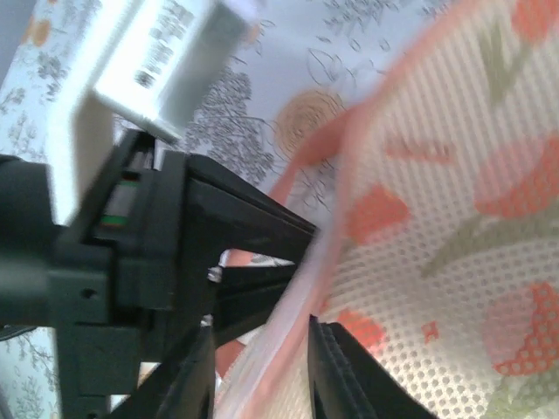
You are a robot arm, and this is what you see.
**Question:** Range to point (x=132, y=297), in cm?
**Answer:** 9

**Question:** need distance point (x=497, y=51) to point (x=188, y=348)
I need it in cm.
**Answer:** 13

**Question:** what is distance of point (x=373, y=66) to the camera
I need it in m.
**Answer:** 0.19

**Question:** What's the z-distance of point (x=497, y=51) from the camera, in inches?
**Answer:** 5

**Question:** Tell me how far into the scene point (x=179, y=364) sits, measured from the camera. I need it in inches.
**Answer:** 3

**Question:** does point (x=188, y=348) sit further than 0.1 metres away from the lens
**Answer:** nope

